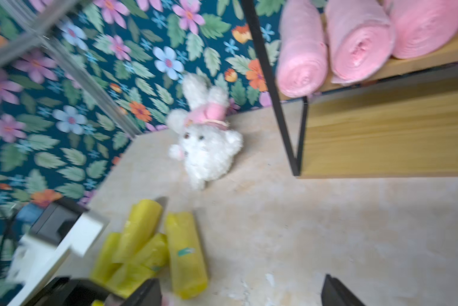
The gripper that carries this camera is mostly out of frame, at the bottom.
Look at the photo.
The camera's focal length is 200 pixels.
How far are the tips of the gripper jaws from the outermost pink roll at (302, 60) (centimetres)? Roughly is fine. about 19 cm
